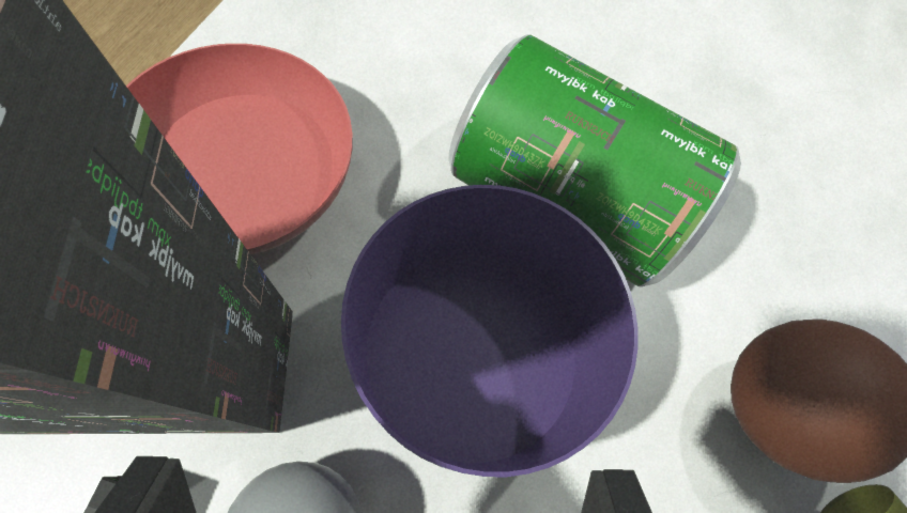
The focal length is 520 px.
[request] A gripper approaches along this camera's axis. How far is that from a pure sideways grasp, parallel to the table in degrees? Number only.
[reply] 68
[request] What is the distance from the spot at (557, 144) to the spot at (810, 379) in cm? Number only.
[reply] 12.9
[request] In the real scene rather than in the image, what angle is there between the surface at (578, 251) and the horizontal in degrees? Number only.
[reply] 89
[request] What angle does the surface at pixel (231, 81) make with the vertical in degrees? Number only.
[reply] 36
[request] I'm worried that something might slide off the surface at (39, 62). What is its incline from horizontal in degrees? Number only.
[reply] 90
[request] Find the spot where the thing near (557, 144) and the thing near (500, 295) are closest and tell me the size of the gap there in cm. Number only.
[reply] 0.8
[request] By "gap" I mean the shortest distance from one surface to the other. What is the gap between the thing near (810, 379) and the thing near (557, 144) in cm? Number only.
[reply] 4.6
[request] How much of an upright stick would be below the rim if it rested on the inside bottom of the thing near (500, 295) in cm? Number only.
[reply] 6.0
